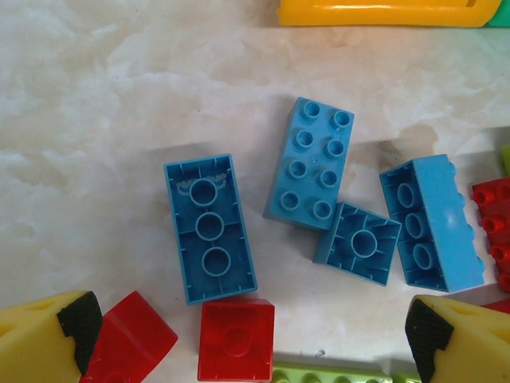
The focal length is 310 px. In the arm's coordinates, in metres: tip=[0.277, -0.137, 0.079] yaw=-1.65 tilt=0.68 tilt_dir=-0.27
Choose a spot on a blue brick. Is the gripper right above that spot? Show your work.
Blue brick: at (217, 266)
Going straight down, the gripper lands at: (235, 293)
Error right in the image ≈ -0.009 m
Error up in the image ≈ 0.011 m
Image right, in the arm's axes = (cos(yaw), sin(yaw)) = (cos(-1.65), sin(-1.65)) = (-0.079, -0.997)
Image up, in the arm's axes = (-sin(yaw), cos(yaw)) = (0.997, -0.079)
Move = error right × image right + error up × image up = -0.009 × (-0.079, -0.997) + 0.011 × (0.997, -0.079) = (0.012, 0.008) m
Goal = tip + move = (0.277, -0.137) + (0.012, 0.008) = (0.289, -0.129) m
Distance to move = √(0.012² + 0.008²) = 0.014 m
Lined up (within 0.02 m)? 0.014 < 0.02, so yes
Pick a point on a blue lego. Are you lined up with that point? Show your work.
Blue lego: at (424, 199)
Going straight down, the gripper lands at: (235, 293)
Error right in the image ≈ 0.087 m
Error up in the image ≈ 0.043 m
Image right, in the arm's axes = (cos(yaw), sin(yaw)) = (cos(-1.65), sin(-1.65)) = (-0.079, -0.997)
Image up, in the arm's axes = (-sin(yaw), cos(yaw)) = (0.997, -0.079)
Move = error right × image right + error up × image up = 0.087 × (-0.079, -0.997) + 0.043 × (0.997, -0.079) = (0.036, -0.090) m
Goal = tip + move = (0.277, -0.137) + (0.036, -0.090) = (0.313, -0.227) m
Distance to move = √(0.036² + (-0.090)²) = 0.097 m
Lined up (within 0.02 m)? 0.097 ≥ 0.02, so no
